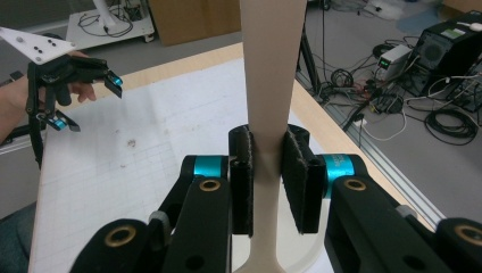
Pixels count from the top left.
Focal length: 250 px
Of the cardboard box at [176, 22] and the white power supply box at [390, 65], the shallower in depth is the white power supply box.
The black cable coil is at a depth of 50.1 inches.
